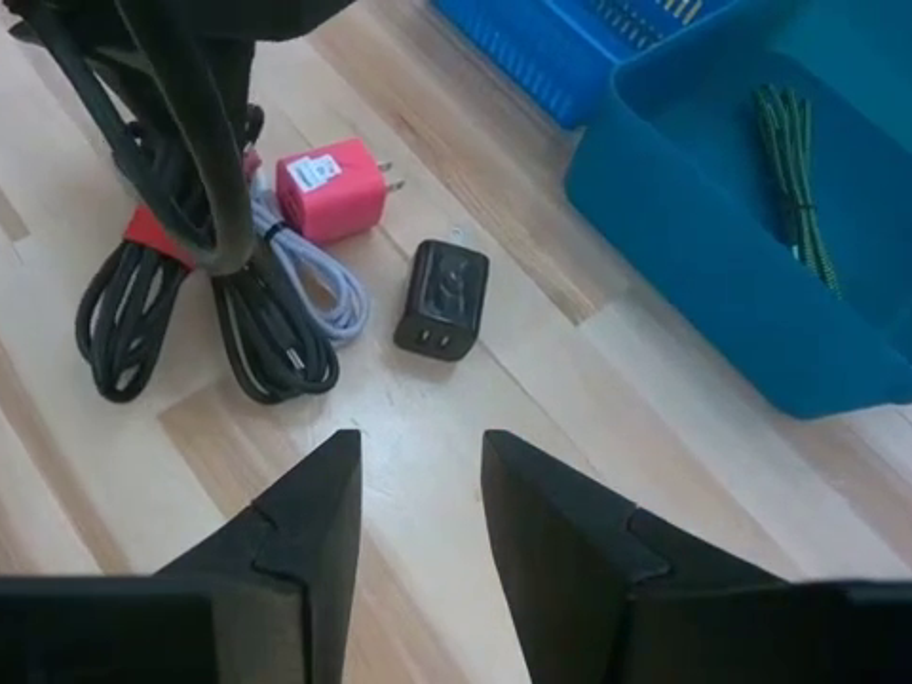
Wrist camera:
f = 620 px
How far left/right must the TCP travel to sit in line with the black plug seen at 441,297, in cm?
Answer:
right: 1.9
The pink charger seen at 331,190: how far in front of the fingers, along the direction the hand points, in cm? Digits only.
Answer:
17.0
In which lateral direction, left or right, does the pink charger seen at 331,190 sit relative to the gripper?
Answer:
left
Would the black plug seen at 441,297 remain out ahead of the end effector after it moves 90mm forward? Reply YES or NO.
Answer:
YES
